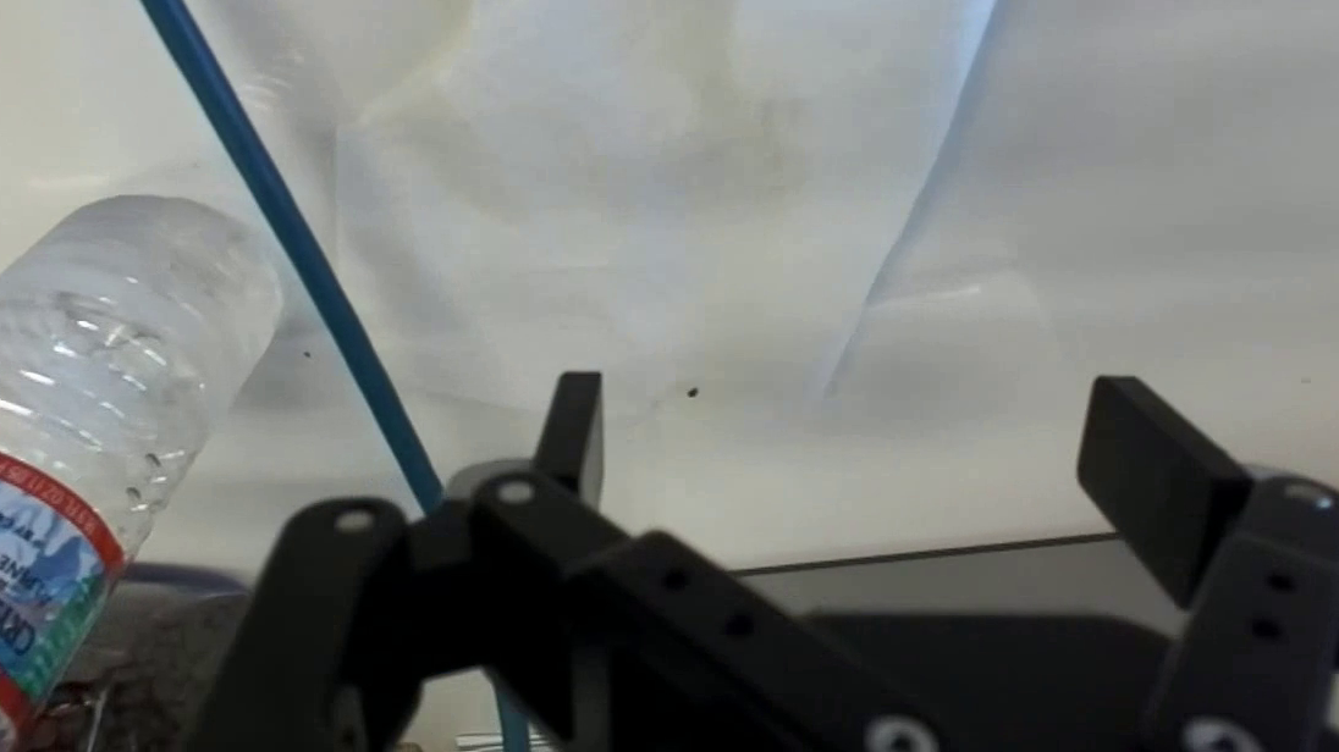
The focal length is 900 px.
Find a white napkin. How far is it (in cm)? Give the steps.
Location: (631, 182)
Edges: (425, 70), (894, 240)
Apparent size = √((894 − 425)² + (240 − 70)²) = 499 px
Actual size ≈ 13.8 cm
Depth = focal length × actual size / apparent size = 900 × 13.8 / 499 = 24.9 cm
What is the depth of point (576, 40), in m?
0.228
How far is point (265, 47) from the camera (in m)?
0.234
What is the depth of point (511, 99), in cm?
23.9
